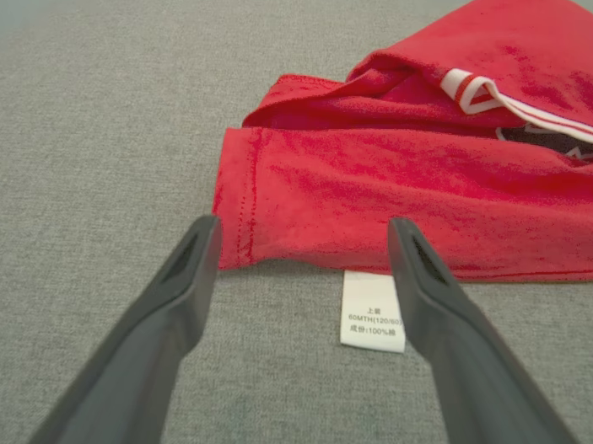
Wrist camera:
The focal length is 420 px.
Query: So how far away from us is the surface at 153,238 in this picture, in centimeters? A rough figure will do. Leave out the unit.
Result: 19
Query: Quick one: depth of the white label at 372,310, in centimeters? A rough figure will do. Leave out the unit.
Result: 17
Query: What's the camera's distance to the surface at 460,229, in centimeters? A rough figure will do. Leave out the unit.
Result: 17
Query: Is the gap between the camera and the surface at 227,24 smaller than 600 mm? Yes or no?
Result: Yes
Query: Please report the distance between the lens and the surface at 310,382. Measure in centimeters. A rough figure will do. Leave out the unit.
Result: 16
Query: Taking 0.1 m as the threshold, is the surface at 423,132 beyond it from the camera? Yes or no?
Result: Yes
